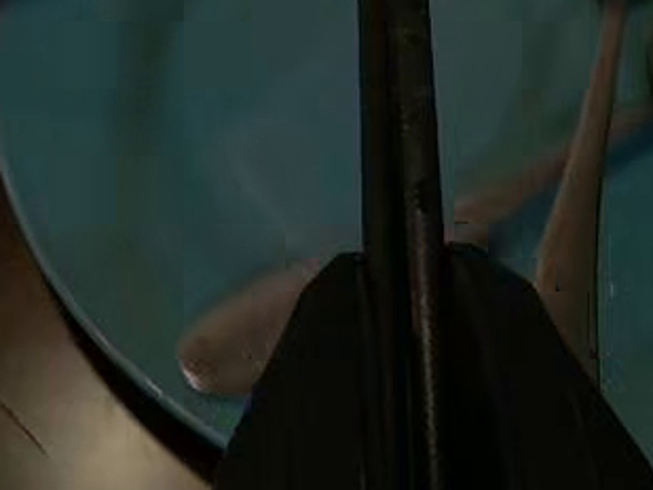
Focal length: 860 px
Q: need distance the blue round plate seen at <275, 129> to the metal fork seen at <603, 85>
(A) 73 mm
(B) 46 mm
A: A
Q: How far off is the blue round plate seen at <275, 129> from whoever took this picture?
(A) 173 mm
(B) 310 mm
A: A
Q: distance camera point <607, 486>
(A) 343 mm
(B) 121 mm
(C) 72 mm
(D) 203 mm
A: C
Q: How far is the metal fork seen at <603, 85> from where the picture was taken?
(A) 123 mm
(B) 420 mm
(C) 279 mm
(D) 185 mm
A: D
